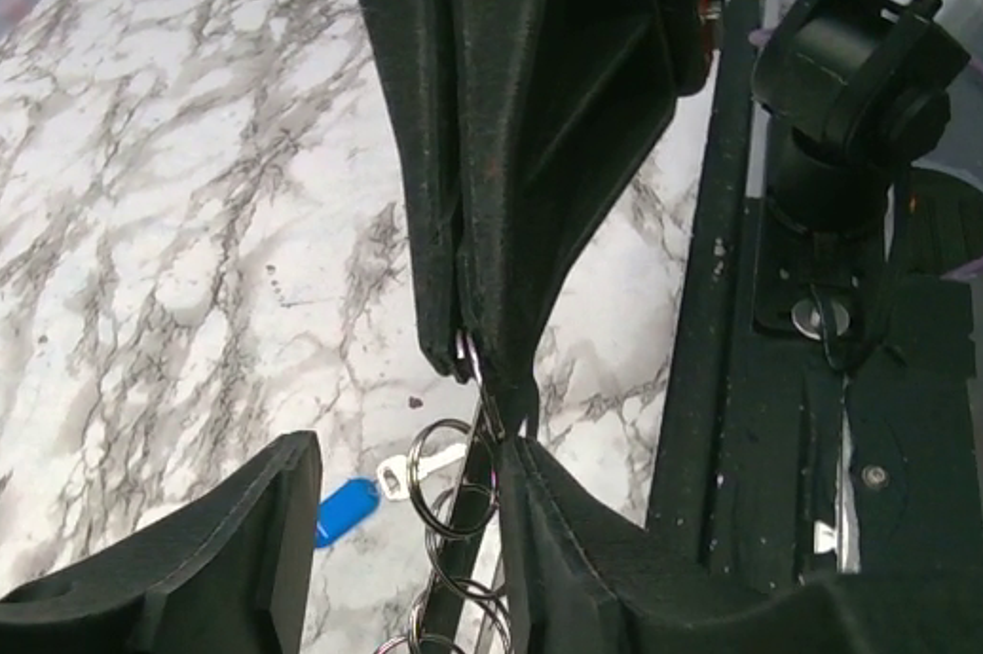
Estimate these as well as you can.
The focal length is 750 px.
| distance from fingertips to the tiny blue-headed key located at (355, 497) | 268 millimeters |
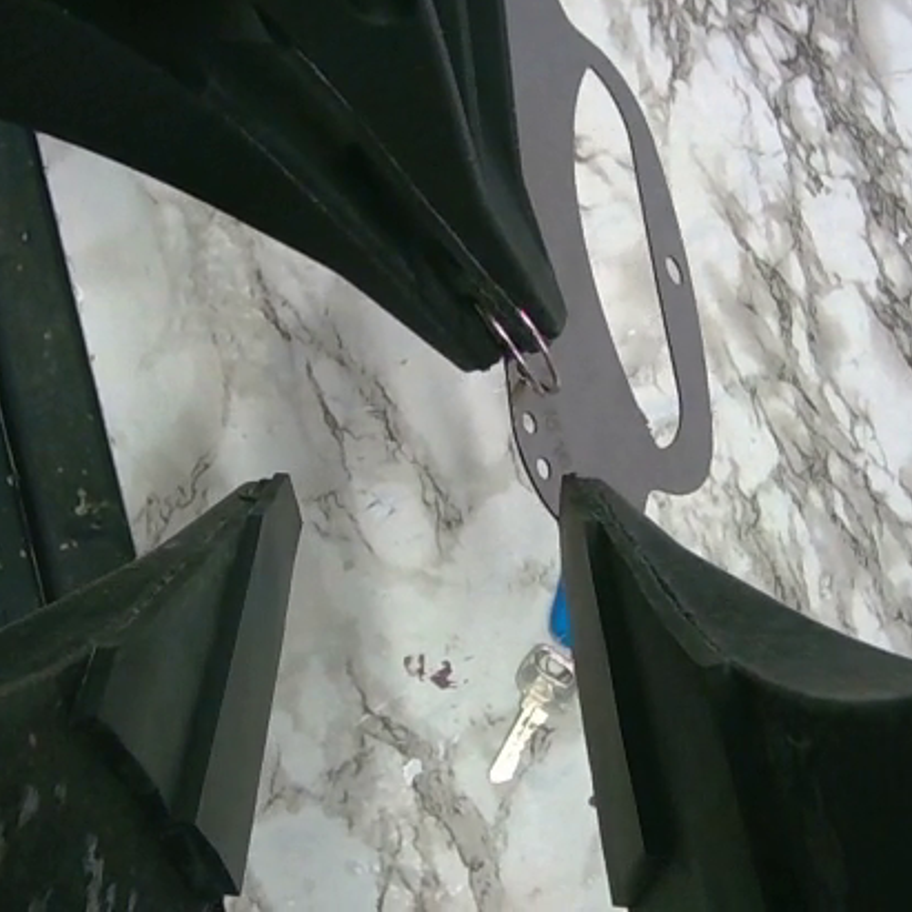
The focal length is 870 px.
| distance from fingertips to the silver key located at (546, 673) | 213 millimeters |
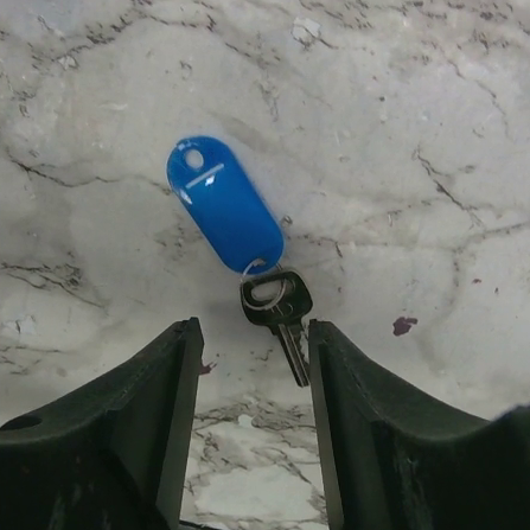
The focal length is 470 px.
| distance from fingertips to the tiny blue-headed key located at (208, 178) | 50 millimeters |
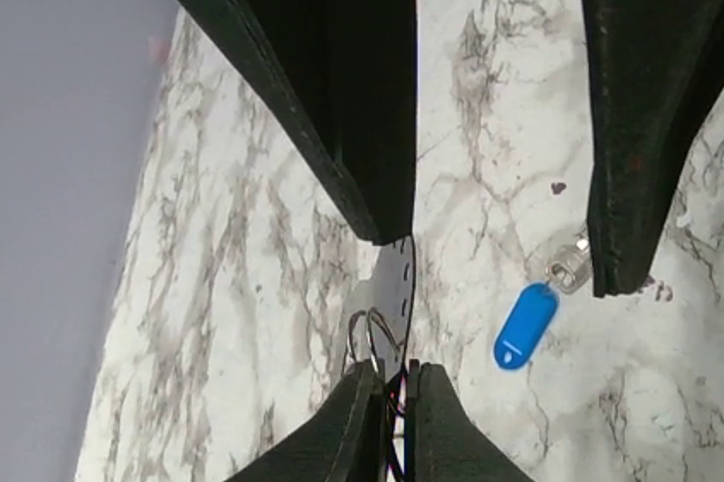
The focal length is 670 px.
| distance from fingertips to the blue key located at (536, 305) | 209 millimeters |
